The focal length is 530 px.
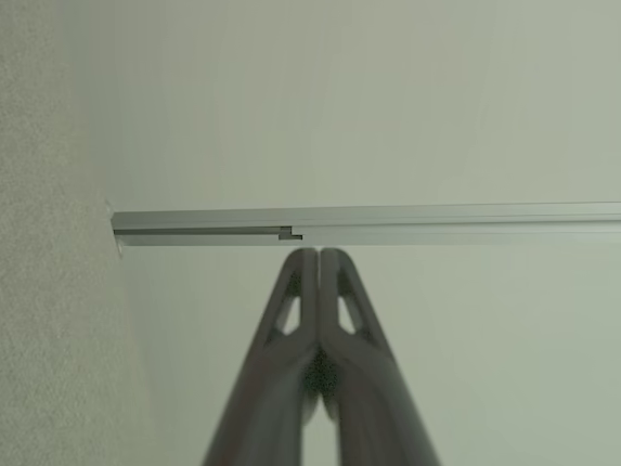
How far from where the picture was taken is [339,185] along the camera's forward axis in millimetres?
698

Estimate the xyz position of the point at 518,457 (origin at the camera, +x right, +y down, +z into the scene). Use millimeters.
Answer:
(335, 363, 838)

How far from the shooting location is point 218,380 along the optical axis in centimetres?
84.7

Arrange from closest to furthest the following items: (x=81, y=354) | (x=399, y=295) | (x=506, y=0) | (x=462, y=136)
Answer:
(x=81, y=354) → (x=506, y=0) → (x=462, y=136) → (x=399, y=295)

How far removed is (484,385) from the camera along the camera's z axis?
2.577 ft

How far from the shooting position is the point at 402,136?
65.6cm

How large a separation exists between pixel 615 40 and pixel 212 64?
1.537 ft

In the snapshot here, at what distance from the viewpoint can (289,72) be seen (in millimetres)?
638

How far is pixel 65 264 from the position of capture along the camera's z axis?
319 mm

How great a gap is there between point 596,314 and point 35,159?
28.59 inches

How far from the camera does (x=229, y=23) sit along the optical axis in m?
0.617

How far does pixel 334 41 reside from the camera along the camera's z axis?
0.620 metres

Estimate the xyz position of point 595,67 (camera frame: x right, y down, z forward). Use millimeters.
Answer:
(332, -193, 599)

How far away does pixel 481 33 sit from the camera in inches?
23.36

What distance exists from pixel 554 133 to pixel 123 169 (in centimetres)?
54.9

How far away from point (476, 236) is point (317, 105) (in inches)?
10.59

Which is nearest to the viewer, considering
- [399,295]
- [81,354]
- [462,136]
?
[81,354]

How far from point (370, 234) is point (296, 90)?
0.208 m

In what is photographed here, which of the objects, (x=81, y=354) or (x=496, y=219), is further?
(x=496, y=219)

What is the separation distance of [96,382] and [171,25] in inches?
17.05

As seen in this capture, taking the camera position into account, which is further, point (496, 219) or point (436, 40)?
point (496, 219)

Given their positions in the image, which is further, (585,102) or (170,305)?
(170,305)

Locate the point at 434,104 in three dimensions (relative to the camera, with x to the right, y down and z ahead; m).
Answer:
(0.149, -0.155, 0.633)
